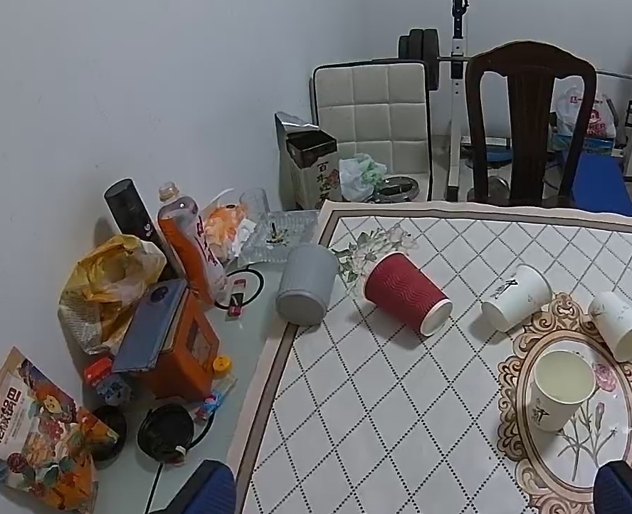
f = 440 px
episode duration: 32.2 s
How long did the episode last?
The episode lasted 32.2 s.
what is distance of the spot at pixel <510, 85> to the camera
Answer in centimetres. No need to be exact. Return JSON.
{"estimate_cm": 117}
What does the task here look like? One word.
Tidying
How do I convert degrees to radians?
Multiply the degrees by pi and divide by 180.
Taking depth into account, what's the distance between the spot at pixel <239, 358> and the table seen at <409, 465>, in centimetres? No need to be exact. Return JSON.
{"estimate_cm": 31}
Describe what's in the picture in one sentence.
A table with a diamond-patterned cloth holds several cups, with bags, bottles and other clutter along the left side and chairs and a weight rack behind.
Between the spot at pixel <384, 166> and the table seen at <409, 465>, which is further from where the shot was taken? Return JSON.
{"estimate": "spot at pixel <384, 166>"}
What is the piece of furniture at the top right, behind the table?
a dark wooden chair
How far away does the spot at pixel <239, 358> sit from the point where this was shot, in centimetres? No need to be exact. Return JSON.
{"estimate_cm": 65}
